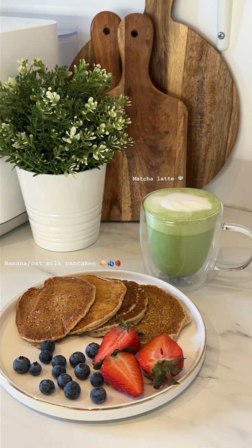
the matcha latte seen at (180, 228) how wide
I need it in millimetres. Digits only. 79
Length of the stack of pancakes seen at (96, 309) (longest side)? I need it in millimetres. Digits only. 183
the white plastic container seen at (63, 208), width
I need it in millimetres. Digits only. 131
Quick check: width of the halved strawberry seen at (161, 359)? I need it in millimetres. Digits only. 44
